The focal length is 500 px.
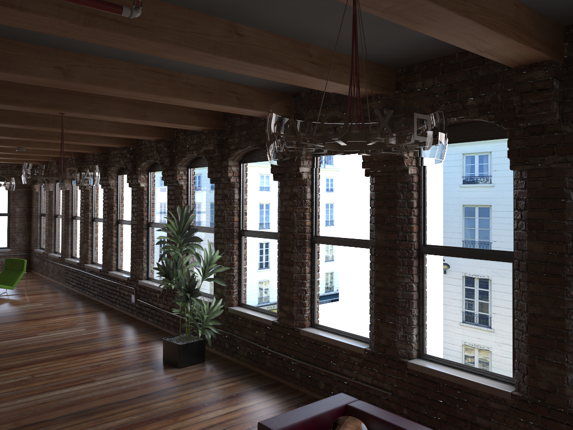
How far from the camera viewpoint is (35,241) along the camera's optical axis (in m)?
14.7

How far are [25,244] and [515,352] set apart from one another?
1467 cm

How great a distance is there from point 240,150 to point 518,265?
3822 millimetres

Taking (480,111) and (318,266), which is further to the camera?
(318,266)

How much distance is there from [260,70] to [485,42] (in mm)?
1577

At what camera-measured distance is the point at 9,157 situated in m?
11.7

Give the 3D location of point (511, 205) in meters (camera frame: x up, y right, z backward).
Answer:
(-0.11, 1.82, -4.02)

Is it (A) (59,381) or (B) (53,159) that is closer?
(A) (59,381)

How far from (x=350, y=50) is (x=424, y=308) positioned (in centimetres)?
242

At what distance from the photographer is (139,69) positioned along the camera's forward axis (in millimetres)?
4547

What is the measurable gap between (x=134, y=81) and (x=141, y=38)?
1.57 m

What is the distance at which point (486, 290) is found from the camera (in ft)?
13.6

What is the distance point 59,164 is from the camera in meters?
5.26

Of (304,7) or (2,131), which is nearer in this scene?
(304,7)

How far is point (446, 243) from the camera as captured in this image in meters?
4.47

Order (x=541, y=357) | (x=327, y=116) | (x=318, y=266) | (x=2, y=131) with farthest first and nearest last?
(x=2, y=131)
(x=318, y=266)
(x=541, y=357)
(x=327, y=116)

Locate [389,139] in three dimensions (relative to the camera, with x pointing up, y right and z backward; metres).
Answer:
(0.20, 0.39, -1.85)

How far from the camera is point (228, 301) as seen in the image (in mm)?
6851

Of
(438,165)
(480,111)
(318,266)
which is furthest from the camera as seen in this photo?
(318,266)

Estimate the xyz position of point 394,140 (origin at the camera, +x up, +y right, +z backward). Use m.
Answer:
(0.19, 0.41, -1.86)

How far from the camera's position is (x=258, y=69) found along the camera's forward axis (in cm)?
370

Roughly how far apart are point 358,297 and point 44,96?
4.01 m

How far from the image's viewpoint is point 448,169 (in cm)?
446
